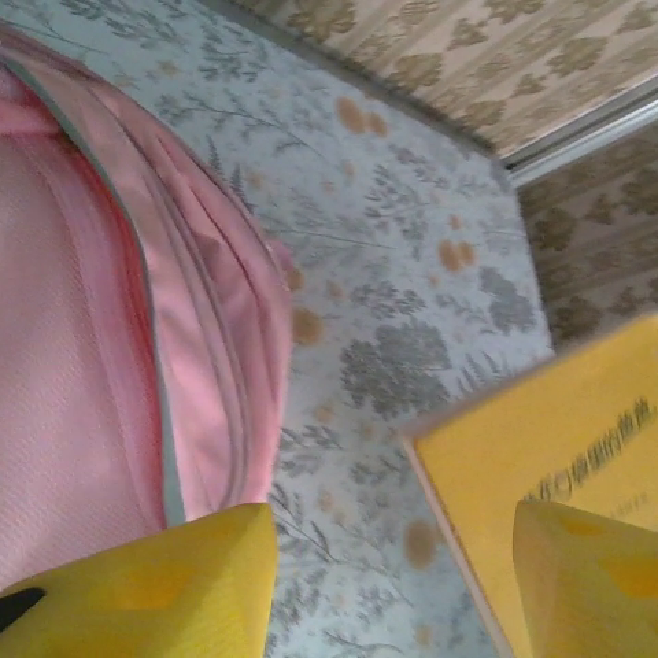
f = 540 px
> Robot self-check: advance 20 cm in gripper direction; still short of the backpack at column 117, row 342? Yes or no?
No.
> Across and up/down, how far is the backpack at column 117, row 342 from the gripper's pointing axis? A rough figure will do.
11 cm left, then 2 cm down.
